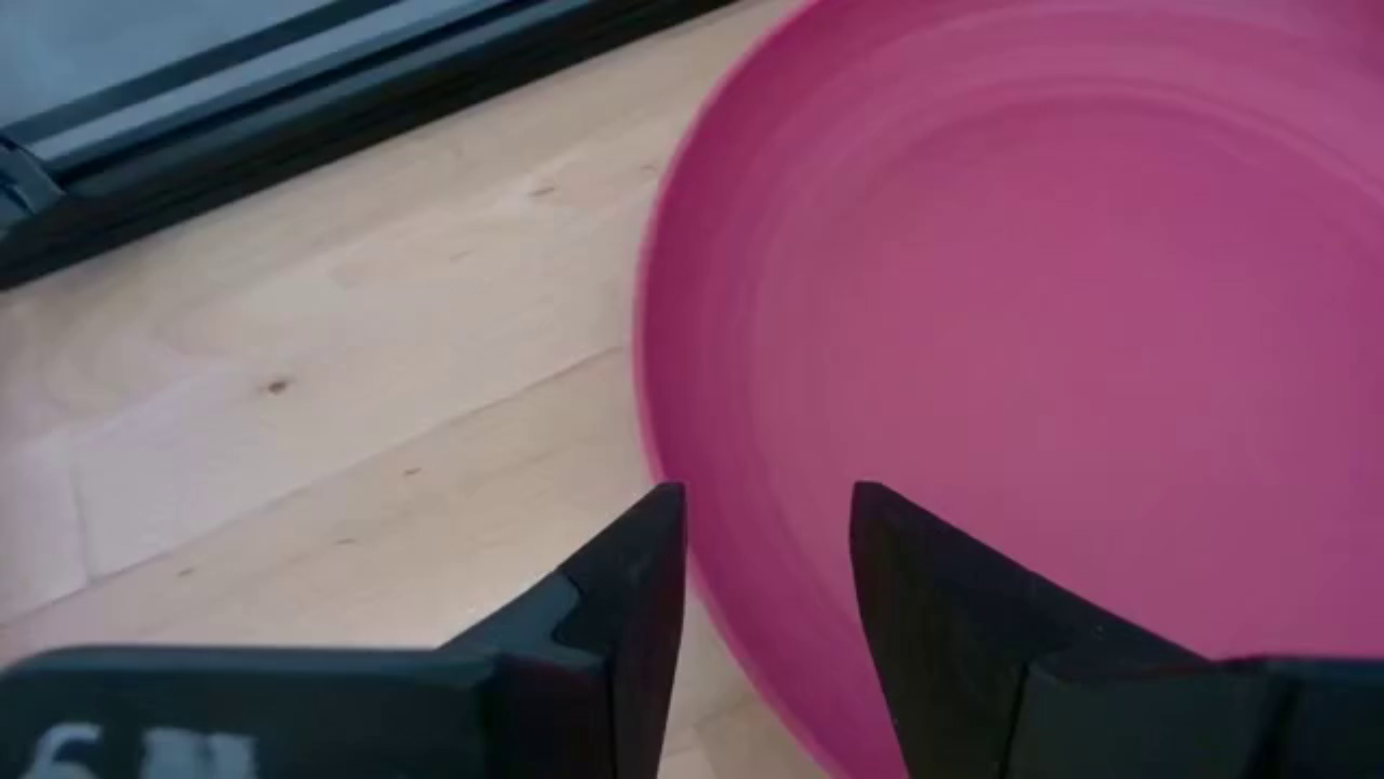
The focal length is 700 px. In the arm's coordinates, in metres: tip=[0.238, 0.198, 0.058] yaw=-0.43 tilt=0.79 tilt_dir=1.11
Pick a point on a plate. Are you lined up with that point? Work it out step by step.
Plate: at (1039, 325)
Where the gripper would land if lowered straight down: (735, 589)
Gap right in the picture ≈ 0.090 m
Gap up in the picture ≈ 0.073 m
Picture right, in the arm's axes = (cos(yaw), sin(yaw)) = (cos(-0.43), sin(-0.43)) = (0.909, -0.417)
Picture up, in the arm's axes = (-sin(yaw), cos(yaw)) = (0.417, 0.909)
Move = gap right * picture right + gap up * picture up = 0.090 * (0.909, -0.417) + 0.073 * (0.417, 0.909) = (0.112, 0.029) m
Target = tip + move = (0.238, 0.198) + (0.112, 0.029) = (0.350, 0.227) m
Length of the move = sqrt(0.112^2 + 0.029^2) = 0.116 m
Lined up (within 0.02 m)? 0.116 >= 0.02, so no
